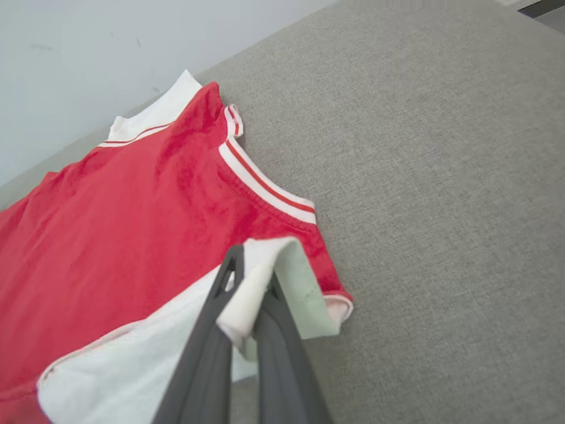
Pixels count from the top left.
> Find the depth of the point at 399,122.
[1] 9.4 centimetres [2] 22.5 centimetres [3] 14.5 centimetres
[2]
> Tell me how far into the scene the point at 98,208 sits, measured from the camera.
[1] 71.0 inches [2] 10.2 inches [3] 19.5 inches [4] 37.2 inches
[2]
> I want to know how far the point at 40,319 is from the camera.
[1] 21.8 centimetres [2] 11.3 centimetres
[1]
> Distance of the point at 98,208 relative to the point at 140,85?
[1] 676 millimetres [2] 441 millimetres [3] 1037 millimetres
[2]
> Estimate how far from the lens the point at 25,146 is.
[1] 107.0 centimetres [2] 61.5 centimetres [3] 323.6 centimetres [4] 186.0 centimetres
[2]
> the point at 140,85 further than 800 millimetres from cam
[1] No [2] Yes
[1]
